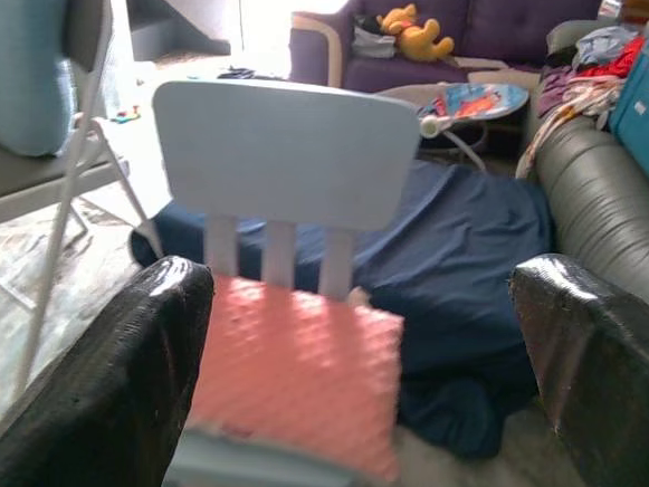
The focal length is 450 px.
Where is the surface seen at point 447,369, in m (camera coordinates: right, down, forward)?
(0.246, 0.252, 0.904)

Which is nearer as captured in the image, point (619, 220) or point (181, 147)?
point (181, 147)

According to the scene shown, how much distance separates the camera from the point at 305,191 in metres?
0.637

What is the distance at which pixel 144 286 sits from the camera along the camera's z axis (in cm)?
8.1

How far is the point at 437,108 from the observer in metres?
1.629

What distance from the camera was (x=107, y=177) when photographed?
2.970 ft

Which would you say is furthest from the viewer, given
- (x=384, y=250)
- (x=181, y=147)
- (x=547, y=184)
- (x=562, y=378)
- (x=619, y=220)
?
(x=547, y=184)

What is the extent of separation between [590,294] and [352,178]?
0.552 metres

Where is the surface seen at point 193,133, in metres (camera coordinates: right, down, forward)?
(-0.179, -0.150, 0.621)

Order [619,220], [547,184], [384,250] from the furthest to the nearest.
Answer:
1. [547,184]
2. [384,250]
3. [619,220]

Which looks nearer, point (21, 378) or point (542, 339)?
point (542, 339)

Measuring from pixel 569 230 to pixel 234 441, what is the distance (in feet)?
2.569

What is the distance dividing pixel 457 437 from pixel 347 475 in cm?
41.2

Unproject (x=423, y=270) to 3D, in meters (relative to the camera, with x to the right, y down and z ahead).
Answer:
(0.206, 0.057, 0.937)

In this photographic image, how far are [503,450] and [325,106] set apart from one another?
732mm

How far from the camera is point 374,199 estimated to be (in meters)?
0.629

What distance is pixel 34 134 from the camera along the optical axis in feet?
2.800

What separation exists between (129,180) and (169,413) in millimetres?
948

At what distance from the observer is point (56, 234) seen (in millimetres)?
838

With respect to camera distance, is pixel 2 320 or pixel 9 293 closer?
pixel 9 293

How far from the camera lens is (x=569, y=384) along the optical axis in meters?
0.082

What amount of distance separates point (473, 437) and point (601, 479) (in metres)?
0.875

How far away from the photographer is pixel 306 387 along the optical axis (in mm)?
551
